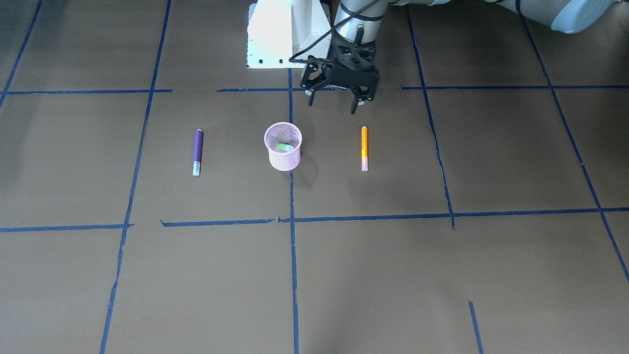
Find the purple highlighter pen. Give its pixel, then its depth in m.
(198, 149), 0.892 m
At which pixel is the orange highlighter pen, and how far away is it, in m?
(364, 132), 0.935 m
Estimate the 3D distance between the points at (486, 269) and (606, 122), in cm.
62.6
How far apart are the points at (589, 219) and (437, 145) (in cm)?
42.3
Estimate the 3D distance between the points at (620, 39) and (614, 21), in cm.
9.4
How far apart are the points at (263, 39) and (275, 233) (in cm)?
61.5
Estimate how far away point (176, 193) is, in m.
0.85
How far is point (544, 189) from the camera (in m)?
0.90
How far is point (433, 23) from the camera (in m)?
1.13
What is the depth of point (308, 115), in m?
0.96
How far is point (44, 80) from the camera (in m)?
0.97
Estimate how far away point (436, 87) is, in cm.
102.0
